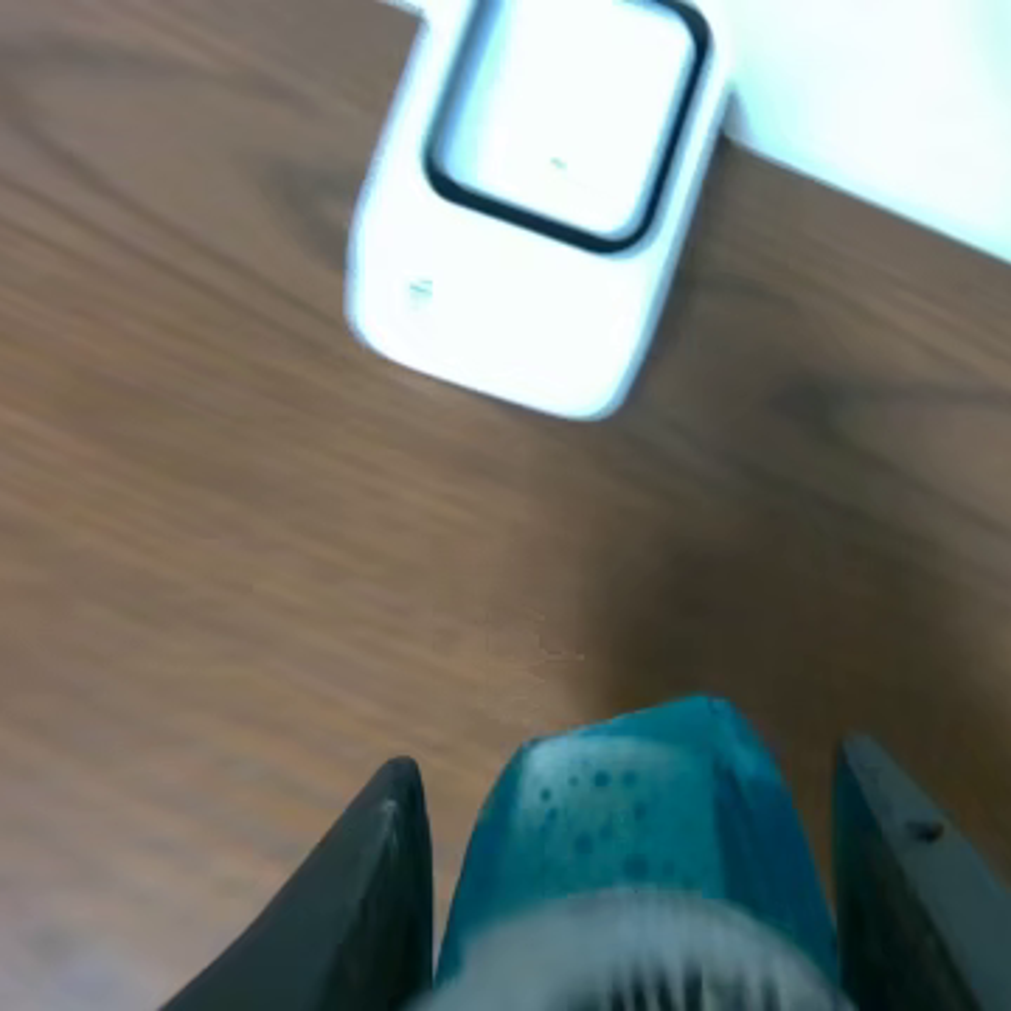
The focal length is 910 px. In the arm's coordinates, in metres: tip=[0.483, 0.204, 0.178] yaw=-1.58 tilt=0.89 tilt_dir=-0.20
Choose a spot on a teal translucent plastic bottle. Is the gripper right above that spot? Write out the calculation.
Teal translucent plastic bottle: at (641, 801)
Where the gripper would land: (602, 836)
Error right in the image ≈ 0.000 m
Error up in the image ≈ 0.001 m
Image right, in the arm's axes = (cos(yaw), sin(yaw)) = (cos(-1.58), sin(-1.58)) = (-0.009, -1.000)
Image up, in the arm's axes = (-sin(yaw), cos(yaw)) = (1.000, -0.009)
Move = error right × image right + error up × image up = 0.000 × (-0.009, -1.000) + 0.001 × (1.000, -0.009) = (0.001, 0.000) m
Target = tip + move = (0.483, 0.204) + (0.001, 0.000) = (0.484, 0.204) m
Length of the move = √(0.001² + 0.000²) = 0.001 m
Lined up (within 0.02 m)? 0.001 < 0.02, so yes
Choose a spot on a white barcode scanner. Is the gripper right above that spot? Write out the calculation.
White barcode scanner: at (560, 102)
Where the gripper would land: (602, 836)
Error right in the image ≈ 0.007 m (measured parallel to the ground, though from here the point appears left of the landing spot)
Error up in the image ≈ 0.202 m
Image right, in the arm's axes = (cos(yaw), sin(yaw)) = (cos(-1.58), sin(-1.58)) = (-0.009, -1.000)
Image up, in the arm's axes = (-sin(yaw), cos(yaw)) = (1.000, -0.009)
Move = error right × image right + error up × image up = 0.007 × (-0.009, -1.000) + 0.202 × (1.000, -0.009) = (0.202, -0.009) m
Target = tip + move = (0.483, 0.204) + (0.202, -0.009) = (0.685, 0.195) m
Length of the move = √(0.202² + (-0.009)²) = 0.202 m
Lined up (within 0.02 m)? 0.202 ≥ 0.02, so no
